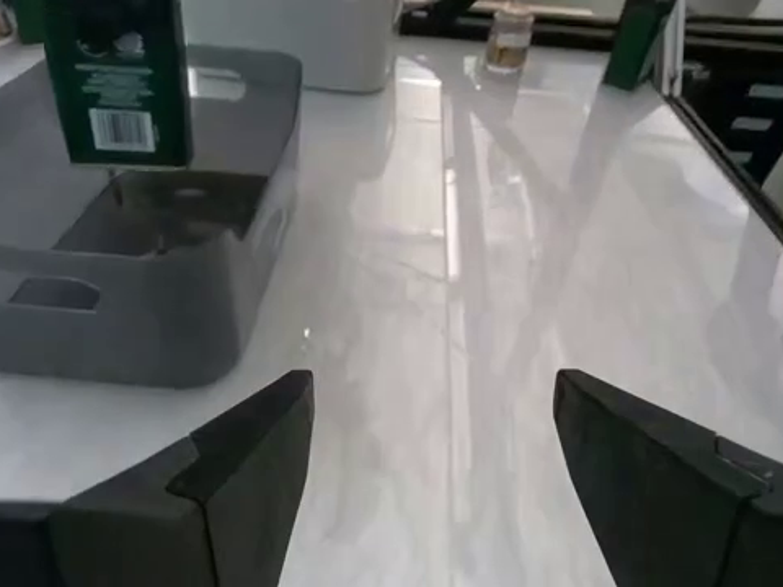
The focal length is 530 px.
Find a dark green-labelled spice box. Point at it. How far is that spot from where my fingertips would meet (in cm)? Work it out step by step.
Where the fingertips would meet: pixel (437, 391), depth ~ 11.0 cm
Dark green-labelled spice box: pixel (116, 80), depth ~ 24.3 cm
Forward = object depth - fingertip depth = 24.3 - 11.0 = 13.3 cm
Right of the fingertips ~ -13.6 cm
Down from the fingertips ~ -12.1 cm
Straight-line distance = sqrt(forward**2 + right**2 + down**2) = sqrt(13.3**2 + (-13.6)**2 + (-12.1)**2) = 22.5 cm
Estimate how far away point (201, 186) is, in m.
0.346
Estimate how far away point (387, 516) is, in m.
0.201
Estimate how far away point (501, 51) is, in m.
0.516
